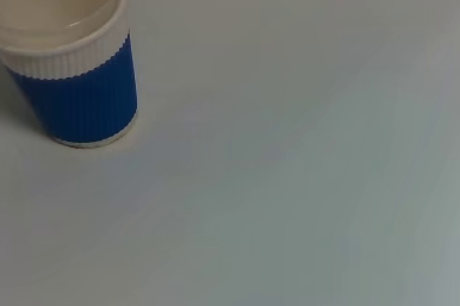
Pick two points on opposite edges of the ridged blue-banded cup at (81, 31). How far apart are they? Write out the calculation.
True size ≈ 7.1 cm
Endpoints: (12, 76), (126, 4)
Apparent size = sqrt((126 - 12)^2 + (76 - 4)^2) = 135 px
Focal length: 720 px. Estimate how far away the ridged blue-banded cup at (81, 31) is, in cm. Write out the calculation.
Depth = focal length * true size / apparent size = 720 * 7.1 / 135 = 37.9 cm
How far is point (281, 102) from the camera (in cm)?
46.4
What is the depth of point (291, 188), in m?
0.423
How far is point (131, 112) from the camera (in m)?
0.438
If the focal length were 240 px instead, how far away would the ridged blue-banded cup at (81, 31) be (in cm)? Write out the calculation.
Depth = focal length * true size / apparent size = 240 * 7.1 / 135 = 12.6 cm
